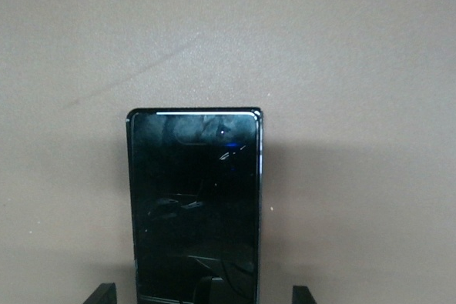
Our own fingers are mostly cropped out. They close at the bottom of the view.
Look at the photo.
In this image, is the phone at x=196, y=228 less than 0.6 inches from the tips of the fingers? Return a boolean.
False
